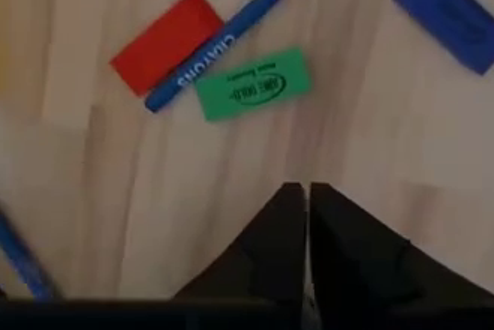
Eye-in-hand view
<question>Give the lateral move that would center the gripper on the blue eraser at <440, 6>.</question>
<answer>Right by 6 centimeters.</answer>
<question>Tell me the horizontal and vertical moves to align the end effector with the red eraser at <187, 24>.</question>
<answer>Left by 5 centimeters, then up by 3 centimeters.</answer>
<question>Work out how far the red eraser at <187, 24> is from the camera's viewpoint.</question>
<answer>21 centimeters.</answer>
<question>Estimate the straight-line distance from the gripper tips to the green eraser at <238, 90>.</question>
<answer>11 centimeters.</answer>
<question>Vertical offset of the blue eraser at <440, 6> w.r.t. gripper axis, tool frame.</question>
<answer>Up by 3 centimeters.</answer>
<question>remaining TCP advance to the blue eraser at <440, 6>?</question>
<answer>11 centimeters.</answer>
